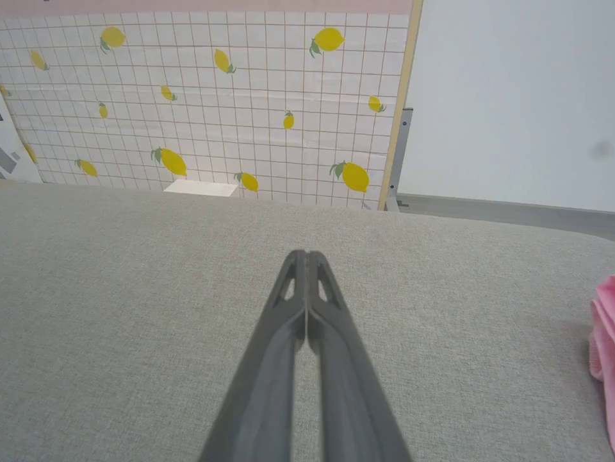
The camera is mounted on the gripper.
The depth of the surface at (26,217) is 39 centimetres.
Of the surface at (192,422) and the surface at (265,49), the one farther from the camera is the surface at (265,49).
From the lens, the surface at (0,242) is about 34 centimetres away.
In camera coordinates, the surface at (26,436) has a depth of 18 centimetres.
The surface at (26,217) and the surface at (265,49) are 60 centimetres apart.
